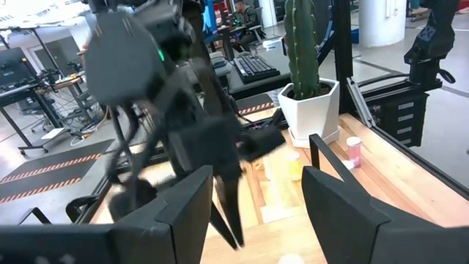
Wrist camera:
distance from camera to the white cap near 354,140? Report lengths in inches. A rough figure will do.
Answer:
19
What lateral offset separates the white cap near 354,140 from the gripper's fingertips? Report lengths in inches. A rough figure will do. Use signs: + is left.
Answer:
-9
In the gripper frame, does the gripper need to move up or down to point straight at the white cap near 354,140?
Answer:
down
